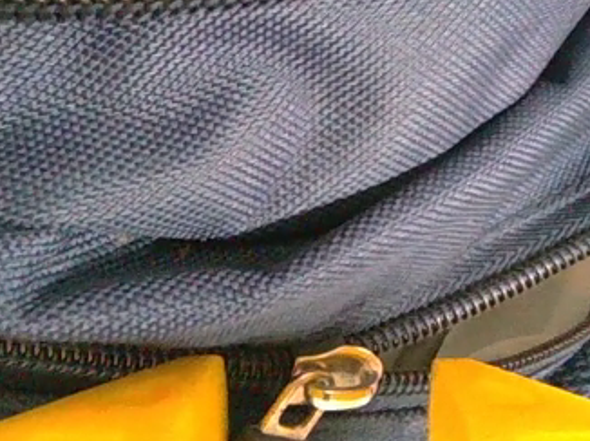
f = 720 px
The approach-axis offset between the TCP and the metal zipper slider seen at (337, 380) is 0.6 centimeters.
